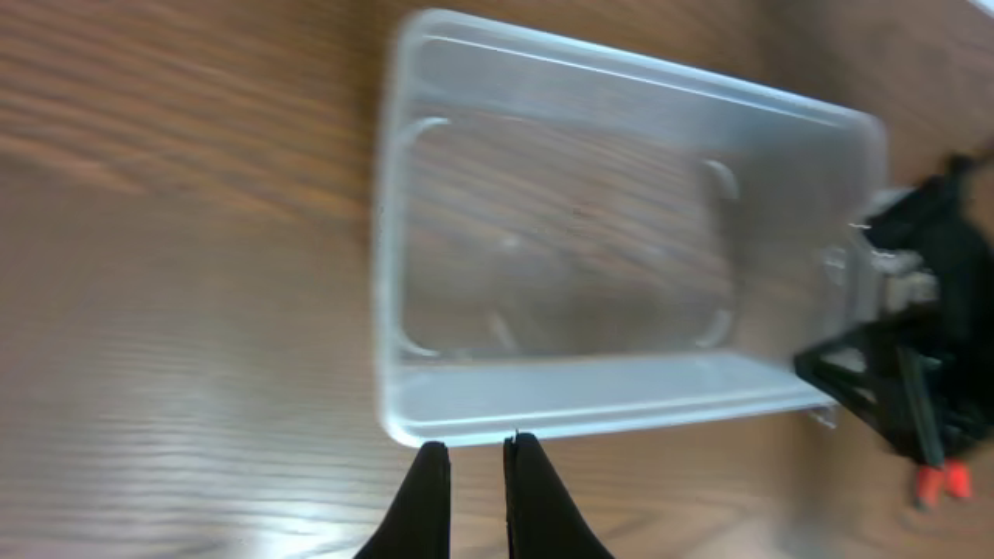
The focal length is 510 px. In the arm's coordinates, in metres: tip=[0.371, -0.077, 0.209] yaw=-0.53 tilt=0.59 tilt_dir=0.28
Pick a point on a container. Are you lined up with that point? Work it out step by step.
Container: pixel (626, 193)
Where the gripper would land: (342, 322)
Offset right in the picture ≈ 0.198 m
Offset up in the picture ≈ 0.086 m
Picture right, in the arm's axes = (cos(yaw), sin(yaw)) = (cos(-0.53), sin(-0.53)) = (0.863, -0.506)
Picture up, in the arm's axes = (-sin(yaw), cos(yaw)) = (0.506, 0.863)
Move = offset right × picture right + offset up × picture up = 0.198 × (0.863, -0.506) + 0.086 × (0.506, 0.863) = (0.214, -0.026) m
Target = tip + move = (0.371, -0.077) + (0.214, -0.026) = (0.585, -0.103) m
Distance to move = √(0.214² + (-0.026)²) = 0.216 m
Lined up (within 0.02 m)? 0.216 ≥ 0.02, so no
